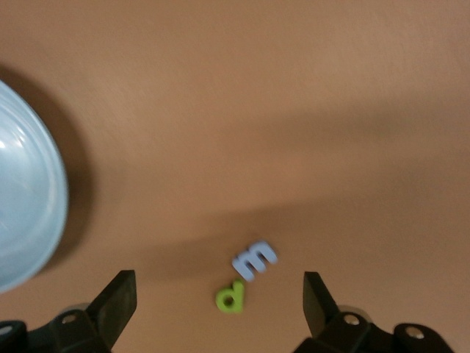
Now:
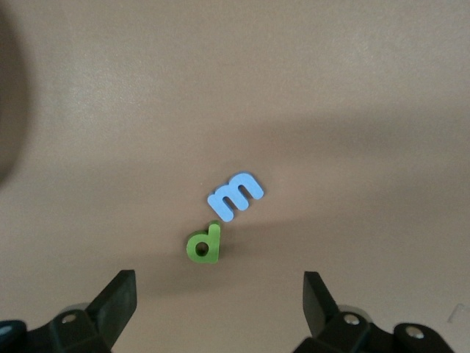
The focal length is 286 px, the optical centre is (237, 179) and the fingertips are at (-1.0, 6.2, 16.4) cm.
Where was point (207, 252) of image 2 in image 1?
[233, 303]
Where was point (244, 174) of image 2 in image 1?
[261, 243]
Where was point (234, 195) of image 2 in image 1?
[253, 260]
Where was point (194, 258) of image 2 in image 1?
[222, 308]
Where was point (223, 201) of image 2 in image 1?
[245, 264]
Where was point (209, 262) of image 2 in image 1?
[235, 312]
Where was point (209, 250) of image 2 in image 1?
[234, 302]
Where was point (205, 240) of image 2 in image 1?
[230, 293]
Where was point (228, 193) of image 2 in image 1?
[249, 259]
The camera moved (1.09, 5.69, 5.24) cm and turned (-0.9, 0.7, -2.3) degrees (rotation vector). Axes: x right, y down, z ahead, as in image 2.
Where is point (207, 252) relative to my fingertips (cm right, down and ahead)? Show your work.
Same point in image 1: (233, 303)
Lens distortion: small
With the camera's turn undone = (233, 303) rotated by (0.9, -0.7, 2.3) degrees = (225, 297)
Parallax in y = 297 - 252 = 45 px
Pixels from centre = 297 - 179 = 118 px
Depth = (focal length * move down - pixels from centre * move ahead) / parallax = (286 * 5.69 - 118 * 5.24) / 45 = (1627.34 - 618.32) / 45 = 1009.02 / 45 = 22.4 cm
Right of the camera = (x - centre x) * depth / focal length = (207 - 237) * 22.4 / 286 = -2.3 cm
Down from the camera = (y - centre y) * depth / focal length = (252 - 179) * 22.4 / 286 = 5.7 cm
From the fingertips = (right, down, depth) - fingertips = (-2.3, 5.7, 22.4) - (-1.0, 6.2, 16.4) = (-1.3, -0.5, 6.0) cm
Between the fingers? no
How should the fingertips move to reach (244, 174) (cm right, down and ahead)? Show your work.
Same point in image 1: (261, 243)
Lens distortion: small
With the camera's turn undone = (261, 243) rotated by (0.9, -0.7, 2.3) degrees = (255, 239)
Parallax in y = 239 - 174 = 65 px
Pixels from centre = 239 - 179 = 60 px
Depth = (focal length * move down - pixels from centre * move ahead) / parallax = (286 * 5.69 - 60 * 5.24) / 65 = (1627.34 - 314.4) / 65 = 1312.94 / 65 = 20.2 cm
Right of the camera = (x - centre x) * depth / focal length = (244 - 237) * 20.2 / 286 = 0.5 cm
Down from the camera = (y - centre y) * depth / focal length = (174 - 179) * 20.2 / 286 = -0.4 cm
From the fingertips = (right, down, depth) - fingertips = (0.5, -0.4, 20.2) - (-1.0, 6.2, 16.4) = (1.5, -6.6, 3.8) cm
Between the fingers? no
